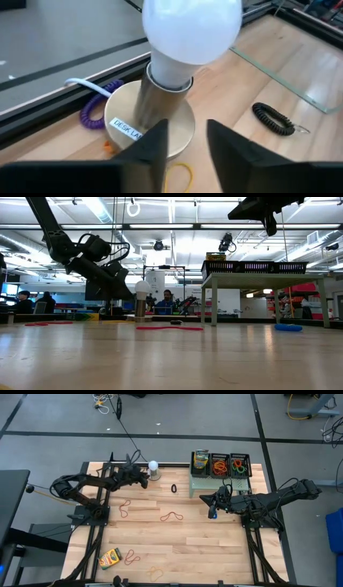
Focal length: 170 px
lateral and vertical fingertip move to the white-ball lamp @ (182, 32) = left 0.5 centimetres, then up 5.7 centimetres
measured fingertip distance to the purple coil @ (99, 109) = 12.8 centimetres
